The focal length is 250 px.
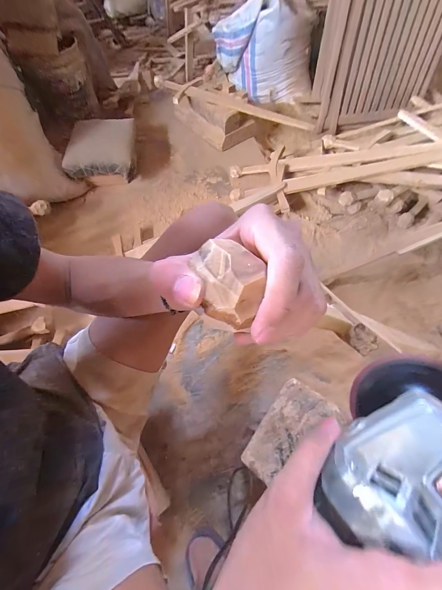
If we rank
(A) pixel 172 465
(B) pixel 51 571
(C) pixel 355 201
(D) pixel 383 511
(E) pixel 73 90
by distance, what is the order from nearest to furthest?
(D) pixel 383 511, (B) pixel 51 571, (A) pixel 172 465, (C) pixel 355 201, (E) pixel 73 90

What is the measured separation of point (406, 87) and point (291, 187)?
880 millimetres

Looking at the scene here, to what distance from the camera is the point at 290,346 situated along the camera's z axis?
788 millimetres

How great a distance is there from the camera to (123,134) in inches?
47.76

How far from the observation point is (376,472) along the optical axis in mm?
146

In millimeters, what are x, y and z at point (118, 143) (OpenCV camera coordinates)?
(-492, -725, 1186)

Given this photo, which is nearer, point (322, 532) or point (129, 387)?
point (322, 532)

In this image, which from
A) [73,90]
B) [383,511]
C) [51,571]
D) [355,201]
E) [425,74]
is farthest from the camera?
[73,90]

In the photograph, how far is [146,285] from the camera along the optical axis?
0.897 ft

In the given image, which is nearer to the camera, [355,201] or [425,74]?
[355,201]

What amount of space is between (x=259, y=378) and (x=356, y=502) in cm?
63.0

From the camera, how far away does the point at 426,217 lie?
92.7cm

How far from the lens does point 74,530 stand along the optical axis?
33.7cm

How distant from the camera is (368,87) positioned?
1237 millimetres

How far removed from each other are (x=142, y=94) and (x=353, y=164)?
58.83 inches

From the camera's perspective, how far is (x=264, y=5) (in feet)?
3.732

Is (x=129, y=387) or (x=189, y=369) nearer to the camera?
(x=129, y=387)

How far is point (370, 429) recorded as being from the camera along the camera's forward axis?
161mm

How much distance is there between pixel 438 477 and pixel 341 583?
0.075m

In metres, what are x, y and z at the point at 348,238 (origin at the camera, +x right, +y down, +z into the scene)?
(0.507, -0.222, 0.979)

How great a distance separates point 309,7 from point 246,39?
0.320 meters

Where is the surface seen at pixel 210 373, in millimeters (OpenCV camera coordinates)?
(-32, 242, 772)

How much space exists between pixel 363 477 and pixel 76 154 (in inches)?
52.47
